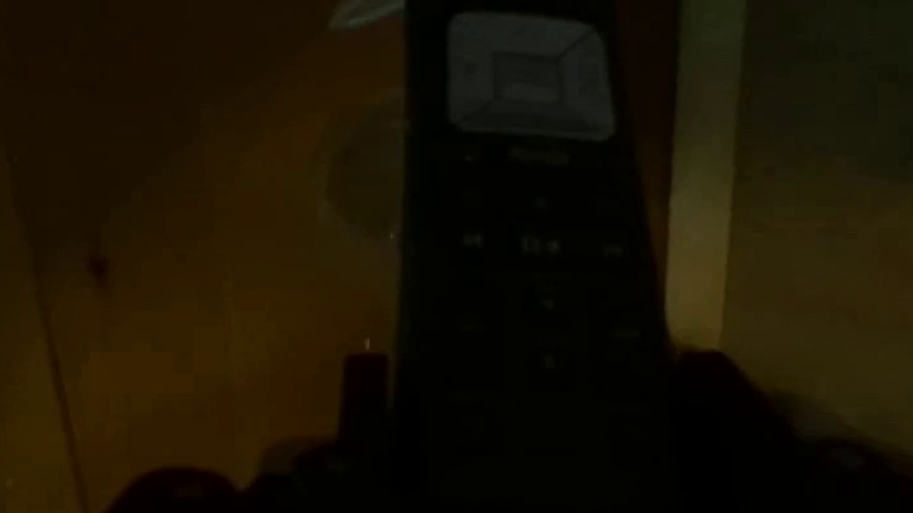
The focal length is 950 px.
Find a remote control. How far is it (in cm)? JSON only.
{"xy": [534, 342], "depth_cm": 15.6}
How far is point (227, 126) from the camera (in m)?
0.40
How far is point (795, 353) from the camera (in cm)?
43.0
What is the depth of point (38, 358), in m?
0.40
